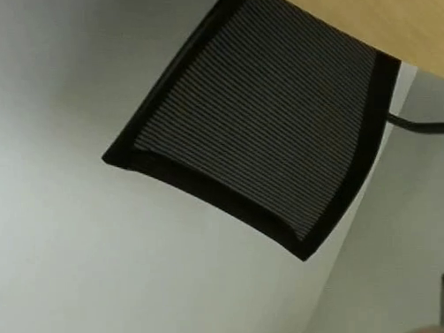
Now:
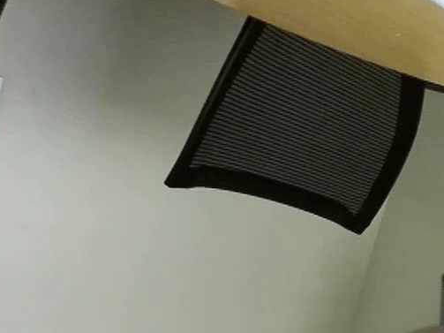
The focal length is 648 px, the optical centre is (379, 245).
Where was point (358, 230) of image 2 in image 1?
[303, 257]
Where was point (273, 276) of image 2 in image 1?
[206, 313]
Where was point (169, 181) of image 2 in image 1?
[108, 157]
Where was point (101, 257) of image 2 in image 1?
[23, 260]
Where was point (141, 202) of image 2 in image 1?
[77, 209]
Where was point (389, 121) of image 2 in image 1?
[349, 144]
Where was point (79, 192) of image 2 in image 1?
[11, 185]
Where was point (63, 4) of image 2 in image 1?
out of view
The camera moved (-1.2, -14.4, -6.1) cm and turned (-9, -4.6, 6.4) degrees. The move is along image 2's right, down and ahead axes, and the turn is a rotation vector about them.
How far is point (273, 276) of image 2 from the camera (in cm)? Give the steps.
In image 1: (206, 313)
Lens distortion: small
Without the rotation = (206, 313) rotated by (9, 4.6, -6.4) degrees = (264, 226)
Disparity in y = 226 − 276 = -50 px
Pixels from centre = 226 − 245 = -19 px
Depth = (focal length × move down − pixels from centre × move ahead) ÷ disparity = (648 × (-14.4) − (-19) × (-6.1)) ÷ (-50) = (-9331.2 − 115.9) ÷ (-50) = -9447.1 ÷ (-50) = 188.9 cm
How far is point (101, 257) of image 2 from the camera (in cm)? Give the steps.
In image 1: (23, 260)
Lens distortion: small
Without the rotation = (23, 260) rotated by (9, 4.6, -6.4) degrees = (85, 195)
Disparity in y = 195 − 257 = -62 px
Pixels from centre = 195 − 245 = -50 px
Depth = (focal length × move down − pixels from centre × move ahead) ÷ disparity = (648 × (-14.4) − (-50) × (-6.1)) ÷ (-62) = (-9331.2 − 305) ÷ (-62) = -9636.2 ÷ (-62) = 155.4 cm
